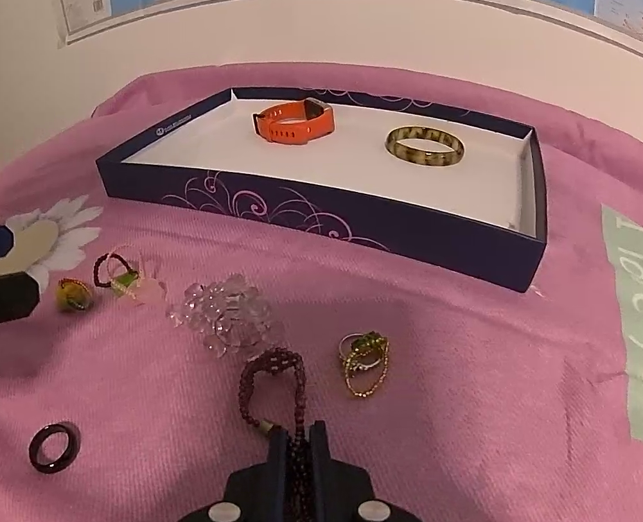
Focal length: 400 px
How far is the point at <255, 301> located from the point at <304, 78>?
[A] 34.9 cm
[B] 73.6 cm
A
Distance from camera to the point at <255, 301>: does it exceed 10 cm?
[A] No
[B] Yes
B
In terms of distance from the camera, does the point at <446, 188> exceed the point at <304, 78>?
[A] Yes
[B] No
B
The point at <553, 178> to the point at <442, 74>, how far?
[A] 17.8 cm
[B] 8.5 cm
A
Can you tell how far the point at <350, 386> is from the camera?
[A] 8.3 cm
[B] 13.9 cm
B
